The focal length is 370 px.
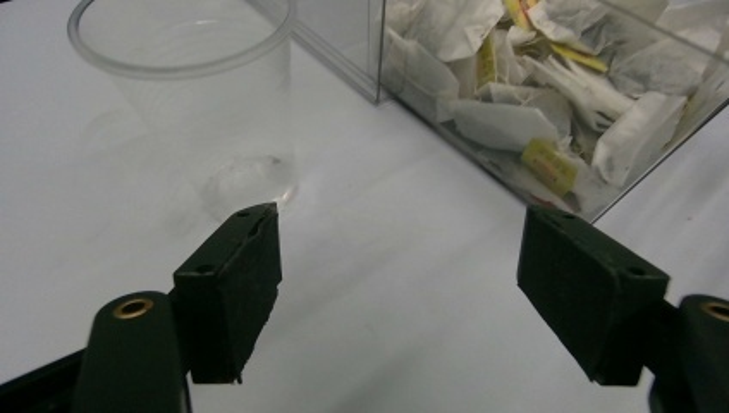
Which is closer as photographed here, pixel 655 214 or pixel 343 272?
pixel 343 272

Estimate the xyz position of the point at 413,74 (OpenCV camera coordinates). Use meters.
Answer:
(0.028, -0.075, 0.213)

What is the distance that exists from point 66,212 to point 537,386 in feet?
0.762

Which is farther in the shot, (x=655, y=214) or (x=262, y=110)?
(x=655, y=214)

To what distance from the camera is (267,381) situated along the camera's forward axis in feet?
0.476

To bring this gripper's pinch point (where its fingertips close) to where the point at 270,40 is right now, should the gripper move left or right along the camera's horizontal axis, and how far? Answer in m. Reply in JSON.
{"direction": "left", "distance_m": 0.038}

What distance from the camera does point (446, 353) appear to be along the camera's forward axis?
0.153 m

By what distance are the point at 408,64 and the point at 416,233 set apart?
0.097 metres

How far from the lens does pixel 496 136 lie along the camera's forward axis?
0.188 m

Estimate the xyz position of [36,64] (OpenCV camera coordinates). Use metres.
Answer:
(-0.224, -0.097, 0.253)

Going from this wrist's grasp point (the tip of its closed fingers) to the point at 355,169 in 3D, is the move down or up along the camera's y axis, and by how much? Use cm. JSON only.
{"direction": "up", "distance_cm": 2.8}

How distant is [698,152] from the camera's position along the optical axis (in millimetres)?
225

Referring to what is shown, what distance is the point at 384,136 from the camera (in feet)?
0.735

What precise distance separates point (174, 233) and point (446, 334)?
0.446 feet

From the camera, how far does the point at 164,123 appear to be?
119 mm

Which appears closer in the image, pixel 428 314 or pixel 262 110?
pixel 262 110

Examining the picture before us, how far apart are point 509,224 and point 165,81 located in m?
0.162

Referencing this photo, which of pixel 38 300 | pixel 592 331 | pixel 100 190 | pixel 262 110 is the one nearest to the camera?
pixel 592 331

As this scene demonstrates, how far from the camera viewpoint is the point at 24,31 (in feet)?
0.901

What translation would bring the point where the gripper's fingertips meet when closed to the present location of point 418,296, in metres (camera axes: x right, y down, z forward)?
(0.015, 0.033, 0.053)

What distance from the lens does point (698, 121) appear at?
17.1 cm

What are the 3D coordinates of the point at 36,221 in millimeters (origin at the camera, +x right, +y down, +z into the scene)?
(-162, 7, 183)

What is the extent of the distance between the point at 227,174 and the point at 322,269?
0.060 m

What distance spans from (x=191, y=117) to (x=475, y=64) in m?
0.135

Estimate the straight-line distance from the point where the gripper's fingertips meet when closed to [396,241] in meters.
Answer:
0.070

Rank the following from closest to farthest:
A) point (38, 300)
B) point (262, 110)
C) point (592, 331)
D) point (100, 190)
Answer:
1. point (592, 331)
2. point (262, 110)
3. point (38, 300)
4. point (100, 190)

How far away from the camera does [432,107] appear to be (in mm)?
215
